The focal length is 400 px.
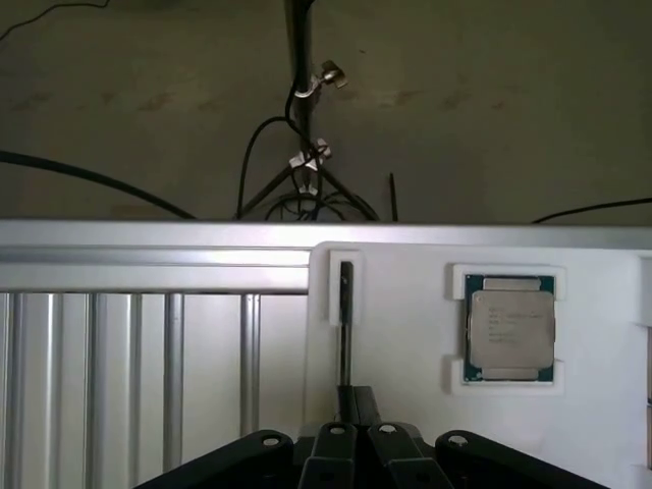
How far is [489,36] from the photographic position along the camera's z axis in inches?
44.22

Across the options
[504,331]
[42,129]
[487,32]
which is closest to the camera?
[504,331]

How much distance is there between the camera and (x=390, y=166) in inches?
42.49

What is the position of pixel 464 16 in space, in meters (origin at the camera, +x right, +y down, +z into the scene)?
(0.393, -0.658, 1.123)

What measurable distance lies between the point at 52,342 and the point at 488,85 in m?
1.198

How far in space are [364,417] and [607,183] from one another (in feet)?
4.185

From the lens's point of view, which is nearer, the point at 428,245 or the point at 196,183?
the point at 428,245

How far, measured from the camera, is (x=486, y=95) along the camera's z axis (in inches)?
43.68

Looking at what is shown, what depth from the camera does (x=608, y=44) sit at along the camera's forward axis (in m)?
1.139

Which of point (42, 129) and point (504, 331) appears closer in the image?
point (504, 331)

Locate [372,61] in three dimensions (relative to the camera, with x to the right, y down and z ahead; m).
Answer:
(0.130, -0.518, 1.101)

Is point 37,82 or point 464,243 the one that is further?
point 37,82

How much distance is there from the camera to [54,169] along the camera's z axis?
313 mm

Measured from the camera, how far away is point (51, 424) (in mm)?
205

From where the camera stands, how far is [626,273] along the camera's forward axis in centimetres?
21.1

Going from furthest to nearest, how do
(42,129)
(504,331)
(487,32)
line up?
(487,32)
(42,129)
(504,331)

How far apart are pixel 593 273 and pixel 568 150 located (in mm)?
1087

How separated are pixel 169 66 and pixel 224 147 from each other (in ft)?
0.881

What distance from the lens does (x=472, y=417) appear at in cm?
20.4

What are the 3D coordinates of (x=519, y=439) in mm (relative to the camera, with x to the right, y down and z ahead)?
(100, 98, 205)

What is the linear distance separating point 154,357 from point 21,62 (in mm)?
1236

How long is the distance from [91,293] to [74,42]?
3.834 ft

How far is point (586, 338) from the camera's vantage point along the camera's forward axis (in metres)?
0.209
